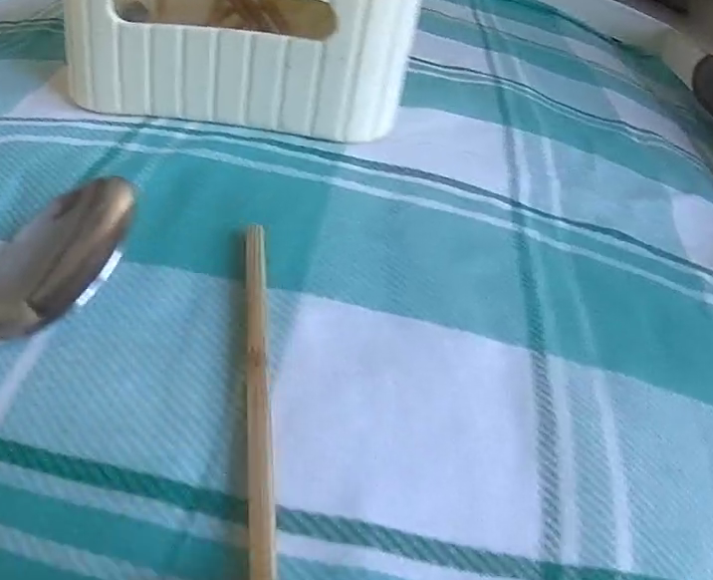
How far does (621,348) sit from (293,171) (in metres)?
0.143

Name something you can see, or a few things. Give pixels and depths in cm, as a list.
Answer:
- wooden chopstick (258, 413): 15.0 cm
- spoon (61, 260): 16.3 cm
- teal checked tablecloth (522, 380): 18.4 cm

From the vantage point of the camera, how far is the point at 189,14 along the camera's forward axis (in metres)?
0.241

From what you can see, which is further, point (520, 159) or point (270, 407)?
point (520, 159)

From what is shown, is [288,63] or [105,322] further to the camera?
[288,63]

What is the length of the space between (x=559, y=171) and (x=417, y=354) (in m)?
0.173

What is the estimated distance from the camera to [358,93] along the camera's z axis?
0.262 metres

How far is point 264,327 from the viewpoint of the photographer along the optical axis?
0.573 feet

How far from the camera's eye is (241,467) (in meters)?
0.140

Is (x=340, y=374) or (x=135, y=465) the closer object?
(x=135, y=465)

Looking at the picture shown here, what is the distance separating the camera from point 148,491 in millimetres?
129

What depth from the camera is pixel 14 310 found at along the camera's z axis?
15.5cm

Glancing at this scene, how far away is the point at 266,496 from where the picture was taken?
133 mm

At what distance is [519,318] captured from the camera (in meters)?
0.206

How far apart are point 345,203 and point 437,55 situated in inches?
9.31

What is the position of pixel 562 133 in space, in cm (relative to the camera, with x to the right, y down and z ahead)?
(12.4, -9.9, 34.9)

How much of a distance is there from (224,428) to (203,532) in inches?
1.17

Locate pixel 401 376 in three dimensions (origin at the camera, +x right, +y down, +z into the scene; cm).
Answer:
(1.3, 2.4, 17.4)
